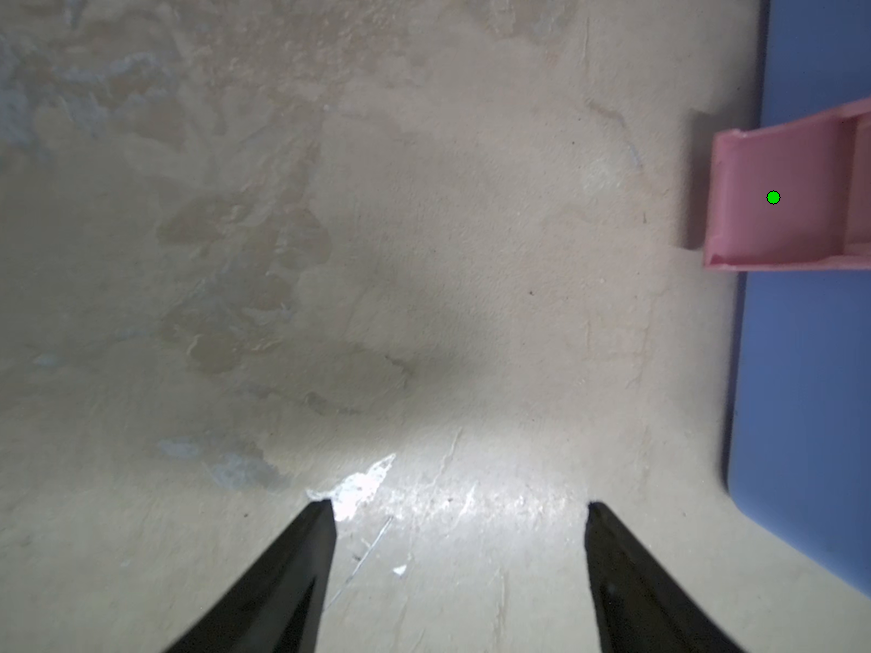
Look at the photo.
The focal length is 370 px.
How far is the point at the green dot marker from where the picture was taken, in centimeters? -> 12.8 cm
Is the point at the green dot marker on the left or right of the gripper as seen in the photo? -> right
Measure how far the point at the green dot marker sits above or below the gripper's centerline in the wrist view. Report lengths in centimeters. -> up 6.5 cm
